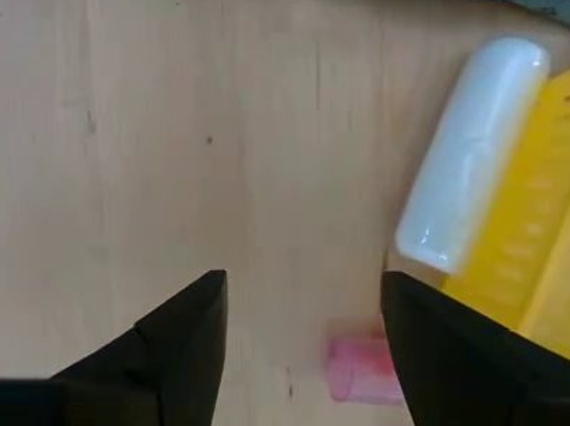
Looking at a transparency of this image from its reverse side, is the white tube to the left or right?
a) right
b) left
b) left
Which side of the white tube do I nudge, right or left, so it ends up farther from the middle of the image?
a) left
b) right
a) left
